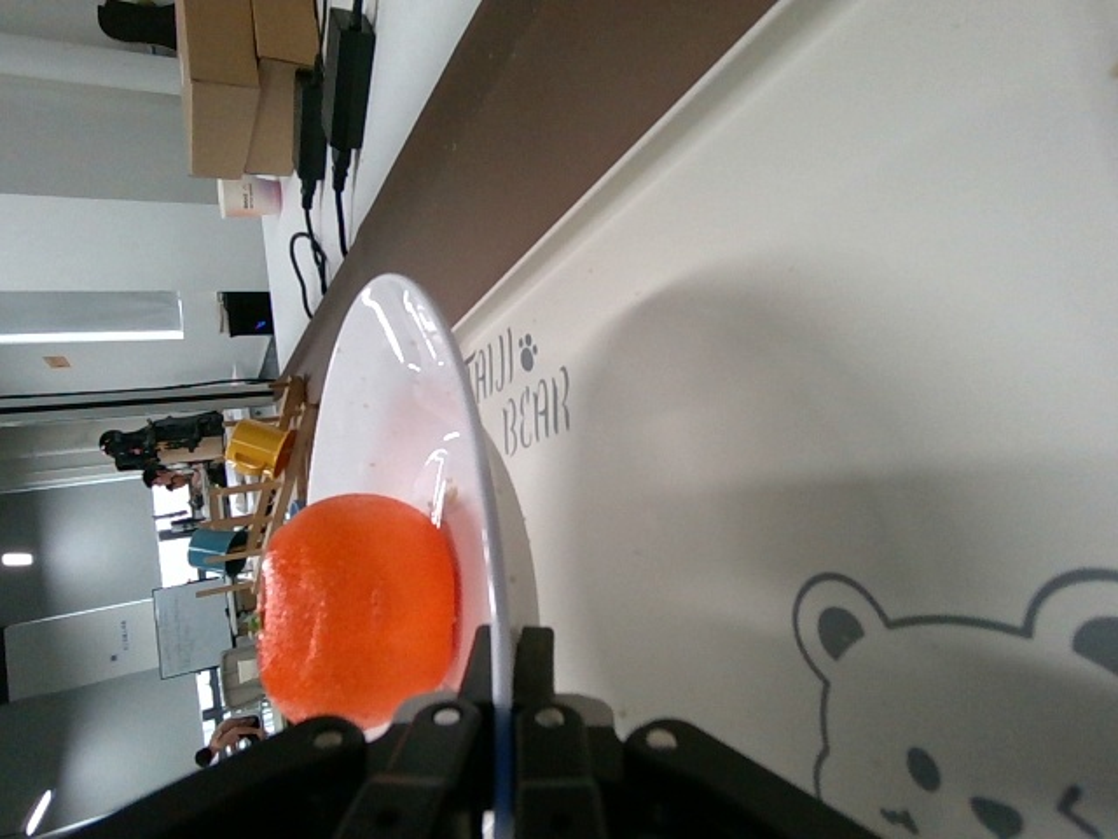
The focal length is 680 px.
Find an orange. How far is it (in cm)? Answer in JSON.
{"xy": [358, 607], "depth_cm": 18.7}
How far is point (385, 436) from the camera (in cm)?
25.2
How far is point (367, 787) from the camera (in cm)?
9.4
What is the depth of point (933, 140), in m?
0.159
